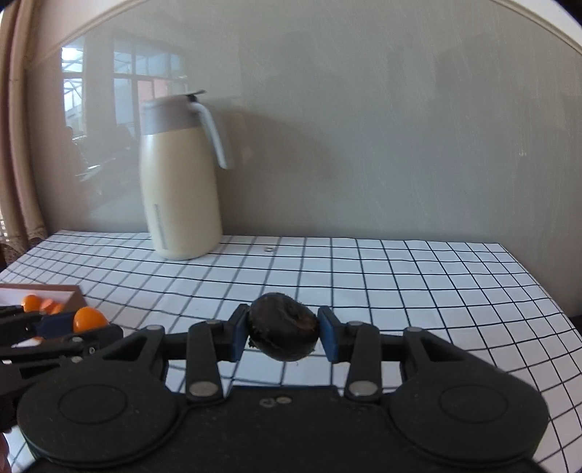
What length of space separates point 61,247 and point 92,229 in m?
0.117

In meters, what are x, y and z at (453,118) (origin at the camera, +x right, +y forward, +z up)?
(0.309, 0.387, 0.237)

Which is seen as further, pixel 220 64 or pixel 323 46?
pixel 220 64

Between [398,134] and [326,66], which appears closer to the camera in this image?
[326,66]

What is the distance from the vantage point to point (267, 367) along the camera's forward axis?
24.6 centimetres

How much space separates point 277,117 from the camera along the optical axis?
0.441 meters

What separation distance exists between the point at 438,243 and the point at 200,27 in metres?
0.617

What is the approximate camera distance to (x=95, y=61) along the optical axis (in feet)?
1.339

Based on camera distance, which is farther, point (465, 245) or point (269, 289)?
point (465, 245)

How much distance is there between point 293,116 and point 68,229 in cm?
70.1

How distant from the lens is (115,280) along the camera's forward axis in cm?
38.5

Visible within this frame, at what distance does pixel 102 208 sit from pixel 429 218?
2.470 ft

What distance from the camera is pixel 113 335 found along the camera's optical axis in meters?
0.155

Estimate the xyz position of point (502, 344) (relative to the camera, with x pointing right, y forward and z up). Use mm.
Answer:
(254, 226, -113)

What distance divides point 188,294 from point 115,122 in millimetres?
440

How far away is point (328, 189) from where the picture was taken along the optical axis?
1.588ft

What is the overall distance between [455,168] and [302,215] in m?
0.315

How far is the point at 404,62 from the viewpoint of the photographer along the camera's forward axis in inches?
14.18

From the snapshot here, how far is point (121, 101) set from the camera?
0.452 m

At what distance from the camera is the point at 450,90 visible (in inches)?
14.33

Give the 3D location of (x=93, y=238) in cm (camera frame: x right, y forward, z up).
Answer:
(-46.0, 53.5, 2.0)
